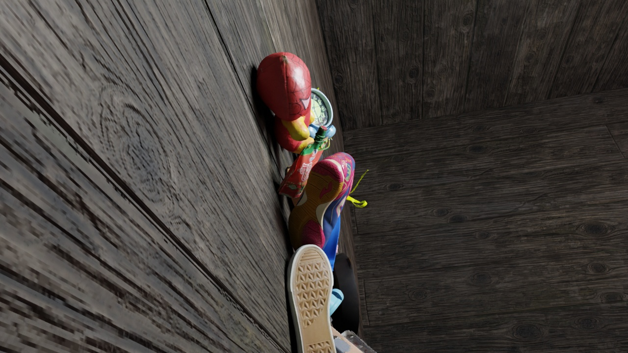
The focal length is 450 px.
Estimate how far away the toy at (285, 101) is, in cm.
83.9
